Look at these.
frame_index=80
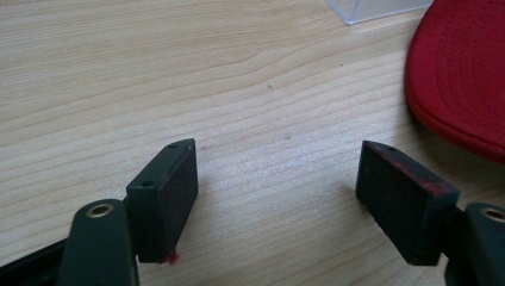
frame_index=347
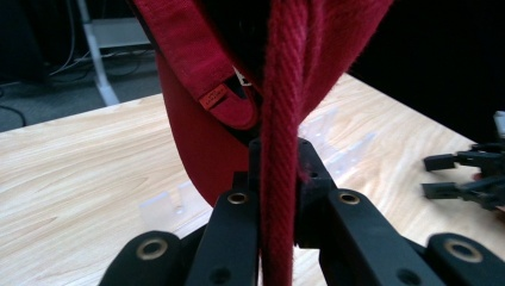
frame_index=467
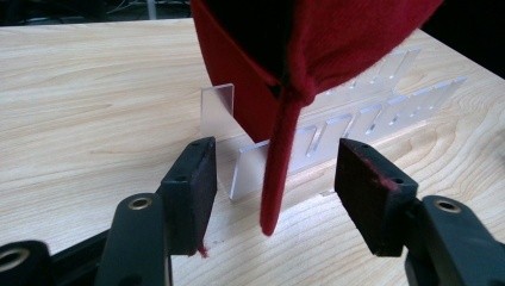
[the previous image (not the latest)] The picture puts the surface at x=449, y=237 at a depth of 0.061 meters.
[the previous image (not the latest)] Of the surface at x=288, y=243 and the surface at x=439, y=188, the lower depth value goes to the surface at x=288, y=243.
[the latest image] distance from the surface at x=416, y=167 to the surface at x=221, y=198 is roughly 0.228 meters
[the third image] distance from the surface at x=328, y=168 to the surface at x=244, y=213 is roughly 0.108 meters
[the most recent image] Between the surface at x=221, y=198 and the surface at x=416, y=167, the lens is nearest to the surface at x=221, y=198.
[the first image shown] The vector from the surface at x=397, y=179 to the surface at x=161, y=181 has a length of 0.079 meters.
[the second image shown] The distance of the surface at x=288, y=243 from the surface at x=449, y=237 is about 0.038 meters.
